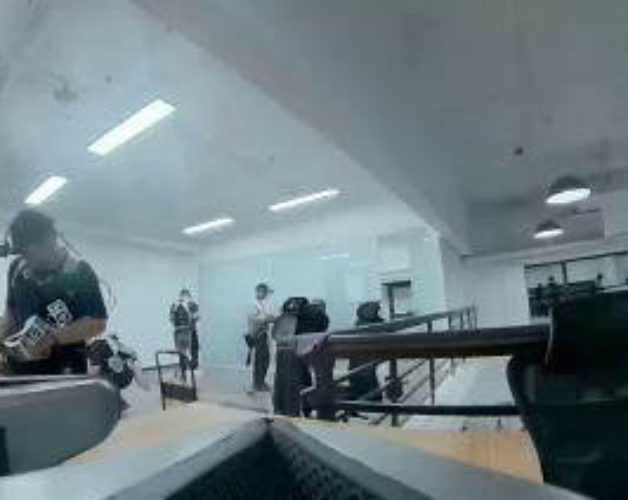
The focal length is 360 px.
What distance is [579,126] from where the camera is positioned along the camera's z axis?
3.756m

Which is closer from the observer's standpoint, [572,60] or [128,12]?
[128,12]

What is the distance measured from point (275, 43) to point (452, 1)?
74.49 inches

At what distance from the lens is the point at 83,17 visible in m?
2.196

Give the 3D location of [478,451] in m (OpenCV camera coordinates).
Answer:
(0.401, 0.478, 0.761)

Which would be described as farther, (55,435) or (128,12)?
(128,12)

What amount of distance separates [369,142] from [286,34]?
39.00 inches

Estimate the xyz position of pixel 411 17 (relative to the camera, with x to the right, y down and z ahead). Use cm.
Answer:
(81.2, -184.2, 254.0)

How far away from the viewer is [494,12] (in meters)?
2.473

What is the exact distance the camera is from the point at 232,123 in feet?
12.965

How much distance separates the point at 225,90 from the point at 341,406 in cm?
327.8

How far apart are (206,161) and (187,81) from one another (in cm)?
154.6

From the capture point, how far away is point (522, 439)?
2.579ft

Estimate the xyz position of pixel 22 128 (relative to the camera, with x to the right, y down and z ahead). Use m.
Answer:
(-3.341, -1.438, 3.232)

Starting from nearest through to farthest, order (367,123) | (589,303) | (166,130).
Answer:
(589,303) → (367,123) → (166,130)

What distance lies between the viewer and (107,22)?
2312mm

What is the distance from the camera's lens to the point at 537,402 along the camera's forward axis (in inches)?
29.83

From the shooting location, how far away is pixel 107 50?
2.589 metres

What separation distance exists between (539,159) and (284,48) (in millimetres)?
4201

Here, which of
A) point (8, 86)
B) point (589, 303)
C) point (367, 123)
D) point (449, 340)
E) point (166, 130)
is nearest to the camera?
point (589, 303)

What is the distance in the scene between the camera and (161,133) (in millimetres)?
3909

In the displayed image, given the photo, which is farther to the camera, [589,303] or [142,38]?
[142,38]

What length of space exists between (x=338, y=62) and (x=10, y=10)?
2558mm
